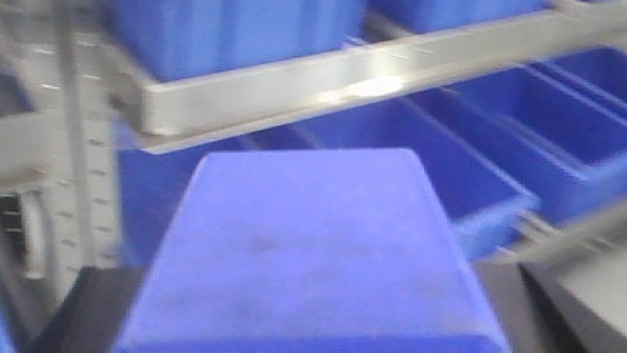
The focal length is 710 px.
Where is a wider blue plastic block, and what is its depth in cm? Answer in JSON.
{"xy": [313, 340], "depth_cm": 7.7}
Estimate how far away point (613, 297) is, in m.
2.24
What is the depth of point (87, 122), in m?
0.97
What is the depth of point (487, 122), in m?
2.14
